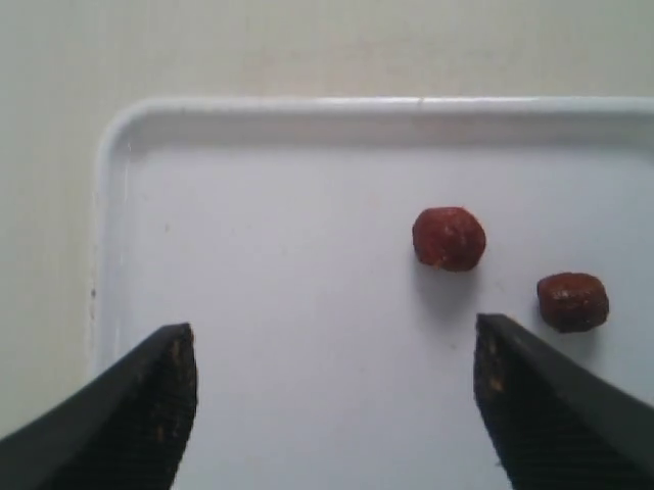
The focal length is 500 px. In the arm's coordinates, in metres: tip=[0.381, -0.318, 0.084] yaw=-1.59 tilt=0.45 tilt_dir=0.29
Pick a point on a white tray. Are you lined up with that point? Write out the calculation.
White tray: at (255, 218)
Going straight down, the gripper lands at: (361, 310)
Gap right in the image ≈ -0.048 m
Gap up in the image ≈ 0.039 m
Image right, in the arm's axes = (cos(yaw), sin(yaw)) = (cos(-1.59), sin(-1.59)) = (-0.019, -1.000)
Image up, in the arm's axes = (-sin(yaw), cos(yaw)) = (1.000, -0.019)
Move = gap right × image right + gap up × image up = -0.048 × (-0.019, -1.000) + 0.039 × (1.000, -0.019) = (0.040, 0.047) m
Goal = tip + move = (0.381, -0.318) + (0.040, 0.047) = (0.421, -0.271) m
Distance to move = √(0.040² + 0.047²) = 0.062 m
Lined up (within 0.02 m)? 0.062 ≥ 0.02, so no
